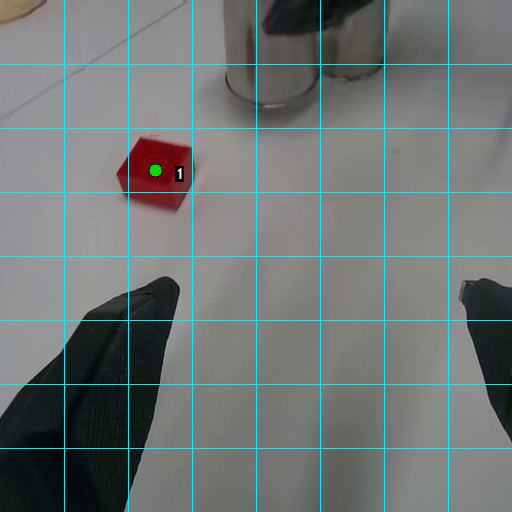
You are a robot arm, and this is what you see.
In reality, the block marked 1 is 3.9 cm wide.
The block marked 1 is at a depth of 22.9 cm.
